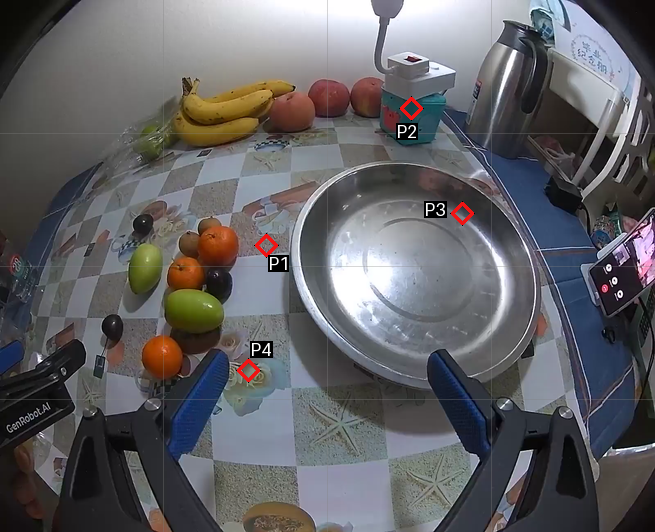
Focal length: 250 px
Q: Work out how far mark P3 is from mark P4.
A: 0.269 meters
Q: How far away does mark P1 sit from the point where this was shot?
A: 0.239 meters
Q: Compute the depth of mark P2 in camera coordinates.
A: 0.263 meters
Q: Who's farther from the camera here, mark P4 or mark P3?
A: mark P3
